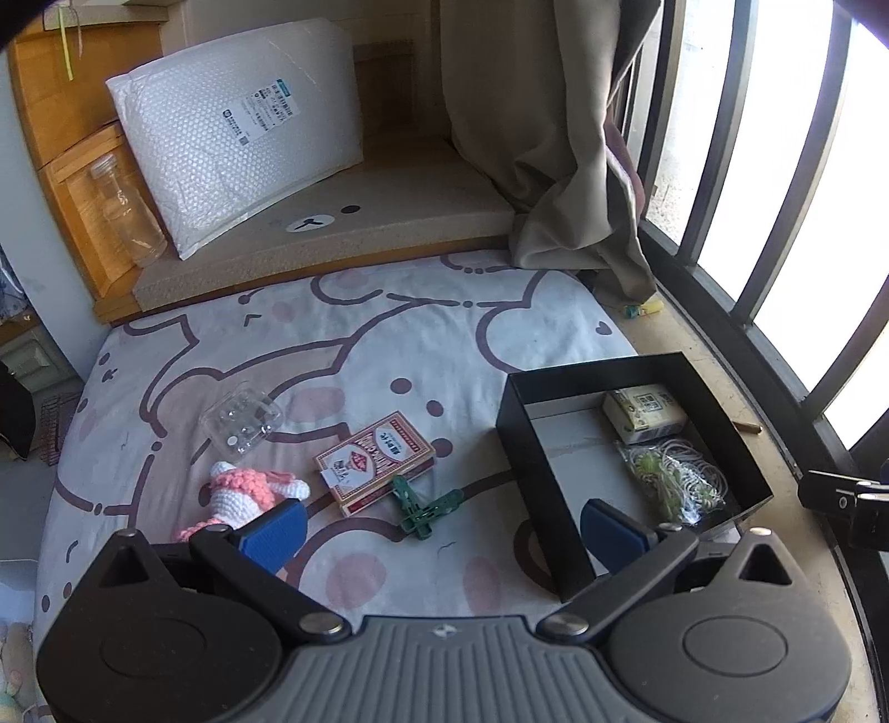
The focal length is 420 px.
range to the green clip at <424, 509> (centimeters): 30.8
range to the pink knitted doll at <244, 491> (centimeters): 28.6
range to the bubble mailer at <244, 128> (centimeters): 46.4
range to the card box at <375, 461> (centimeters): 33.2
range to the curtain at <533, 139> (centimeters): 52.3
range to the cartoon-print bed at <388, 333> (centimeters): 46.0
